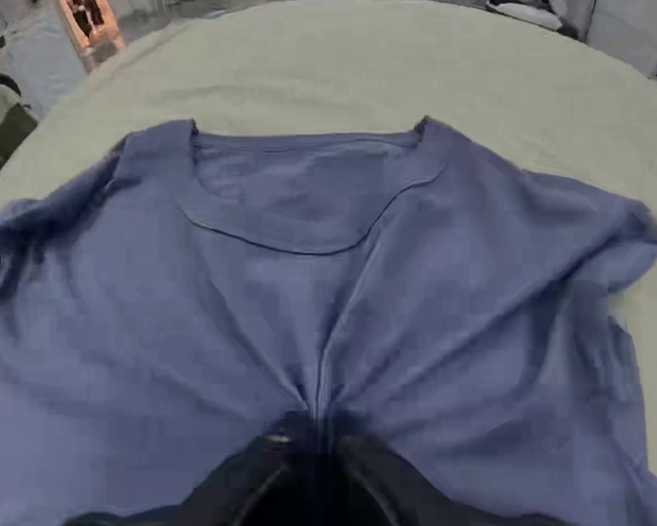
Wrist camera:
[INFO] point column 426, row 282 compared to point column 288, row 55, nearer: point column 426, row 282
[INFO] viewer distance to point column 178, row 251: 0.148 m
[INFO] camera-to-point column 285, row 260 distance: 0.142 m
